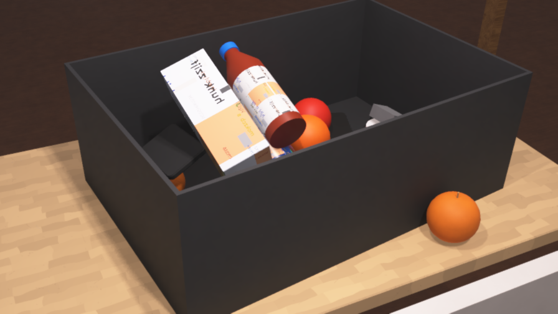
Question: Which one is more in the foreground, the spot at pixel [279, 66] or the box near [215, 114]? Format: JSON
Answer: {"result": "box near [215, 114]"}

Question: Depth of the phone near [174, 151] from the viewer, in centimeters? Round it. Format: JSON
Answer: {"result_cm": 99}

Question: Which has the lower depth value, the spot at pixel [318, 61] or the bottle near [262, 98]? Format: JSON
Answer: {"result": "bottle near [262, 98]"}

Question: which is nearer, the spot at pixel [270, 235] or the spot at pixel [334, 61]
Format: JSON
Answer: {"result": "spot at pixel [270, 235]"}

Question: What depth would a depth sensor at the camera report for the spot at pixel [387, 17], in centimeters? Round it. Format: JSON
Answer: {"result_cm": 121}

